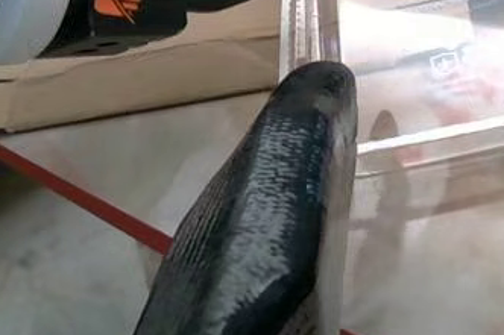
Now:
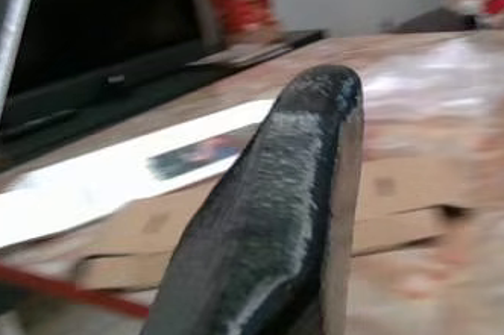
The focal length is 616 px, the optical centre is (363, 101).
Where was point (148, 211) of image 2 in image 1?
hidden
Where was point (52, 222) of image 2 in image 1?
out of view
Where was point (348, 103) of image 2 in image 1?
on the gripper
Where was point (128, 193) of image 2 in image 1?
out of view
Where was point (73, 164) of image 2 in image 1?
out of view
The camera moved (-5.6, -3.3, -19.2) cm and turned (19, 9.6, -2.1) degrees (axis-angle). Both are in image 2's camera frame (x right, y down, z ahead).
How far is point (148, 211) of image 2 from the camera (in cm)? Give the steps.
Same point in image 1: hidden, so can't triangulate
Depth by eye: about 53.1 cm
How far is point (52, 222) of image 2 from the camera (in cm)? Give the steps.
Same point in image 1: out of view, so can't triangulate
Depth by eye: about 52.0 cm
